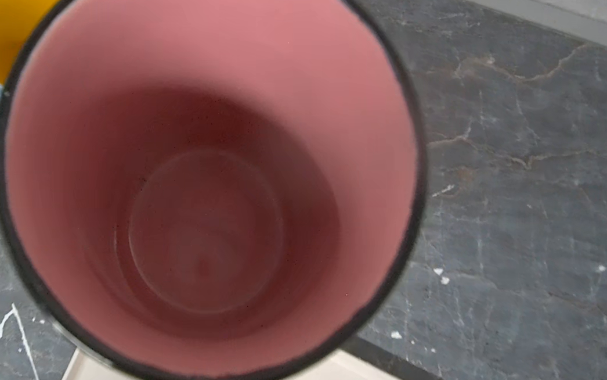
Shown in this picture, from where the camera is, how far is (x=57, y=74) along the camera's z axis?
0.076m

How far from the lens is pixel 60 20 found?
0.235 ft

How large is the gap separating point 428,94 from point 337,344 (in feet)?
0.989

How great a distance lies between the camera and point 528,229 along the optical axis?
33.0 centimetres

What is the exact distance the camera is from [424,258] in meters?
0.315

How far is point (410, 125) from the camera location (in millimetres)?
86

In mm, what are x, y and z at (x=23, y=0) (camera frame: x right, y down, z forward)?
(-176, -112, 213)

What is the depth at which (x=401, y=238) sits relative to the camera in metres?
0.080

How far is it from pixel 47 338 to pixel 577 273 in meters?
0.389

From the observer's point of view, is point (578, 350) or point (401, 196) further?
point (578, 350)

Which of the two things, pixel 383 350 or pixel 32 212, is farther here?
pixel 383 350

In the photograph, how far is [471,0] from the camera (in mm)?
372

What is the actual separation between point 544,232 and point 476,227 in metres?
0.047

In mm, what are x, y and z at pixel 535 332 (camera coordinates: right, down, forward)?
(155, 92, 315)

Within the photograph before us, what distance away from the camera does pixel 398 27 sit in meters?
0.352

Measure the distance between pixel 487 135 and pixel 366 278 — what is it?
295mm

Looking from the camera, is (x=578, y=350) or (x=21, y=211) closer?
(x=21, y=211)
